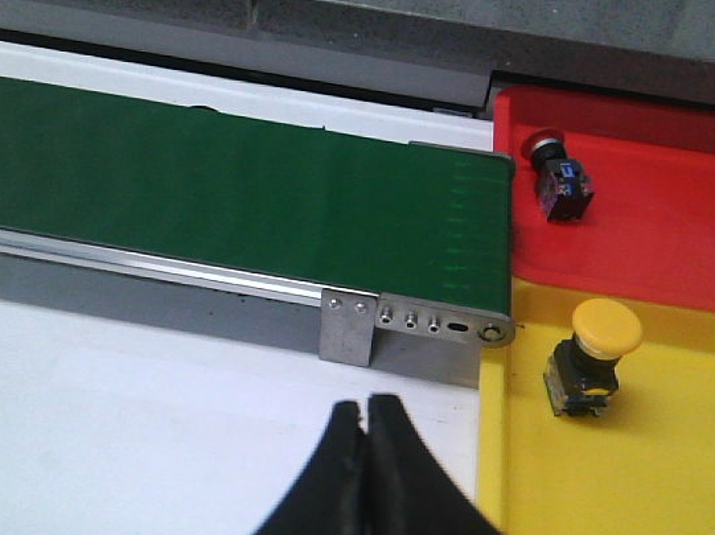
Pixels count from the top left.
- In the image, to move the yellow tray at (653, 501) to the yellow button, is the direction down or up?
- up
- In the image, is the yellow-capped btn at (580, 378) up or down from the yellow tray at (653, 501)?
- up
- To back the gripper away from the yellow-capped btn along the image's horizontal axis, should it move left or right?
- left
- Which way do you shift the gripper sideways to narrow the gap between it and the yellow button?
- right
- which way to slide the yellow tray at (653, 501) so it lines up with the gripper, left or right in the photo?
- left
